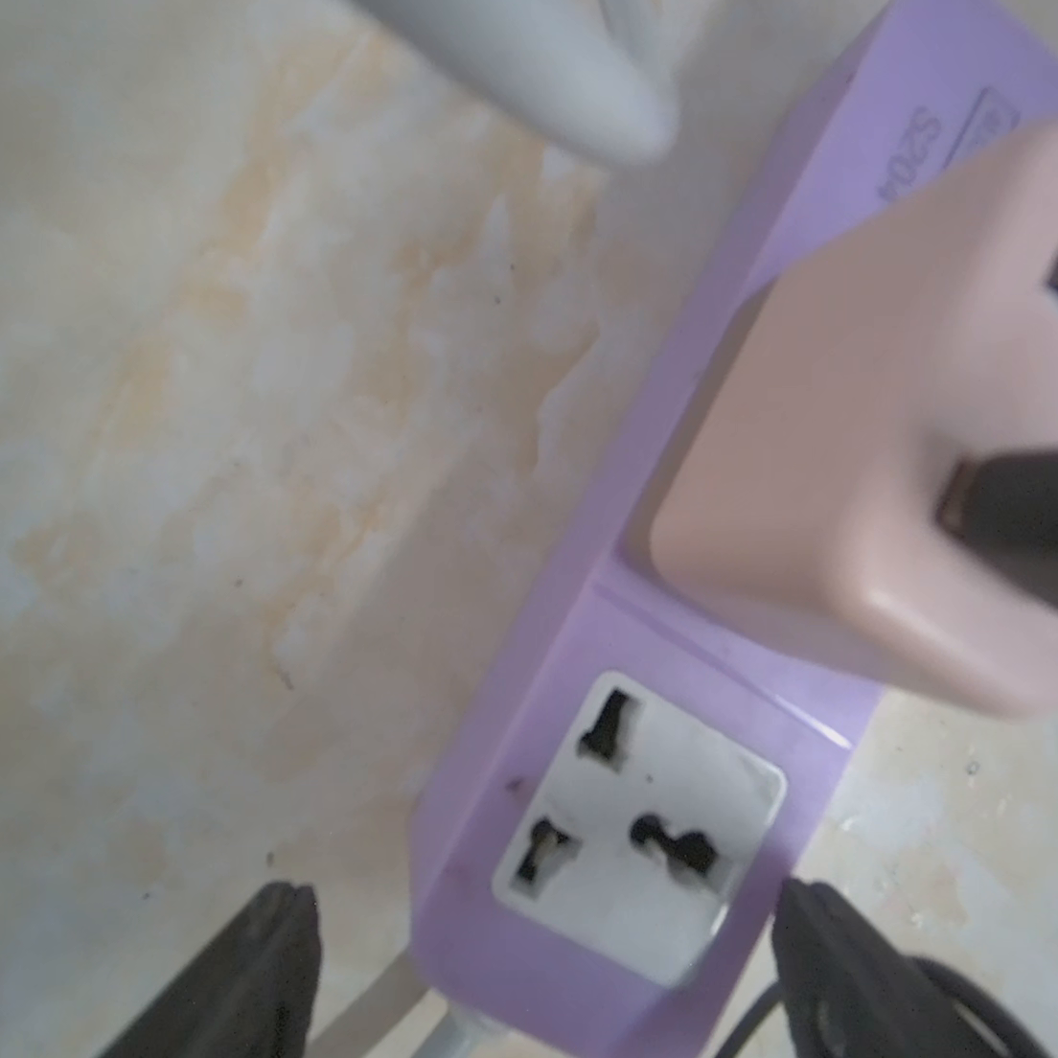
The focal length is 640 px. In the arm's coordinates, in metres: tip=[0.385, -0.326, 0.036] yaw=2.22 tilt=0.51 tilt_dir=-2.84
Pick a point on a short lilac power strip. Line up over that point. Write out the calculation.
Short lilac power strip: pixel (943, 73)
Spot straight below the gripper: (517, 879)
Offset right in the picture: about 0.061 m
Offset up in the picture: about 0.110 m
Picture right, in the arm's axes = (cos(yaw), sin(yaw)) = (cos(2.22), sin(2.22)) = (-0.605, 0.797)
Picture up, in the arm's axes = (-sin(yaw), cos(yaw)) = (-0.797, -0.605)
Move = offset right * picture right + offset up * picture up = 0.061 * (-0.605, 0.797) + 0.110 * (-0.797, -0.605) = (-0.125, -0.018) m
Goal = tip + move = (0.385, -0.326) + (-0.125, -0.018) = (0.260, -0.344) m
Length of the move = sqrt((-0.125)^2 + (-0.018)^2) = 0.126 m
Already lined up (within 0.02 m)? 0.126 >= 0.02, so no
